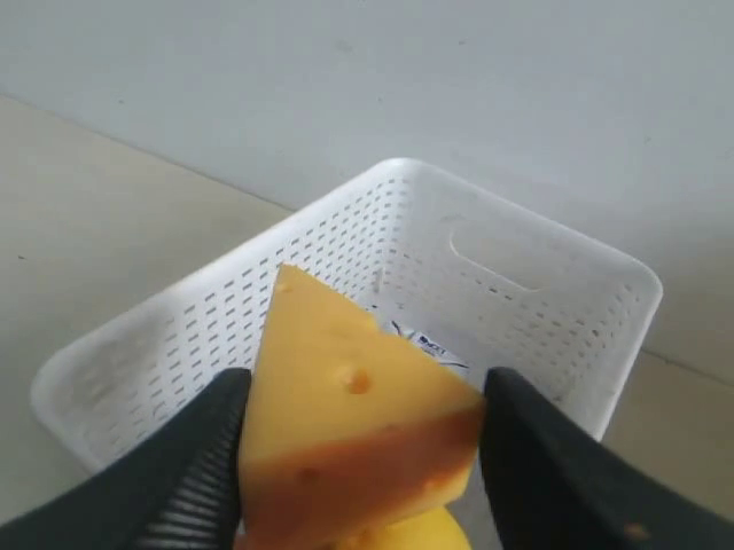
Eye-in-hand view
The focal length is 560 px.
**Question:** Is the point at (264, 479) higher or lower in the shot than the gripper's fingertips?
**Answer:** lower

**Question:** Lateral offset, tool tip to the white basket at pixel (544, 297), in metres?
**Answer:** 0.091m to the right

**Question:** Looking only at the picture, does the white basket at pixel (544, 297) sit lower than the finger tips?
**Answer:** no

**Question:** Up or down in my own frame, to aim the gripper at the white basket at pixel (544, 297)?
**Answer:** down

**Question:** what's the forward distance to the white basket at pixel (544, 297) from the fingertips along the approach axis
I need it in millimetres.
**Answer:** 160mm

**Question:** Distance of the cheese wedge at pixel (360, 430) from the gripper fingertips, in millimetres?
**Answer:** 22mm

